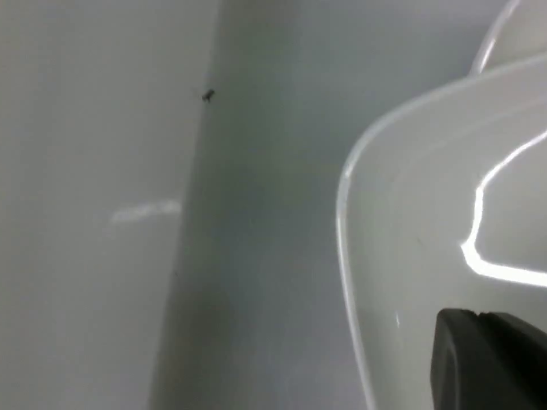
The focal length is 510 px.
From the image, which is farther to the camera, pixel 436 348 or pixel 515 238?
pixel 515 238

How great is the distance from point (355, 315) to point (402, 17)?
125 millimetres

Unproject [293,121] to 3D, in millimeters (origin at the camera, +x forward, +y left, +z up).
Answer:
(213, -8, 35)

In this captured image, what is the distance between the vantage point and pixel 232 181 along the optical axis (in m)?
0.21

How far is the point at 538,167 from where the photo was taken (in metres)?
0.19

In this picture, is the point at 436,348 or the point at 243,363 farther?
the point at 243,363

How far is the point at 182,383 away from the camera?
20.1 centimetres

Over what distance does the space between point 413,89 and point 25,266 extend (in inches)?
6.67

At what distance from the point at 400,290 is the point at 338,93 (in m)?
0.08

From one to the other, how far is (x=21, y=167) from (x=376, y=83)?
0.15 meters

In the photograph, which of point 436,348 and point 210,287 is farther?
point 210,287

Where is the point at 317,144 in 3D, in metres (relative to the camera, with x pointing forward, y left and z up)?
(0.212, -0.018, 0.025)

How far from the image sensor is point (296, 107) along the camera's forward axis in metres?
0.21

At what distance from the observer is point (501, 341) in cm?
9.6

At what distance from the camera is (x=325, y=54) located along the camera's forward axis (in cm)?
21.6

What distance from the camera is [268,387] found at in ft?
0.66

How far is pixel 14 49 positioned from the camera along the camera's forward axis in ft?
0.69

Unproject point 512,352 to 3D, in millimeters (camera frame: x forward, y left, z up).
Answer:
(93, -44, -27)

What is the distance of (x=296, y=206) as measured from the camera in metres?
0.21

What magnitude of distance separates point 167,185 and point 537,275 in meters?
0.14

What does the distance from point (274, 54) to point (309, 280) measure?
0.10m
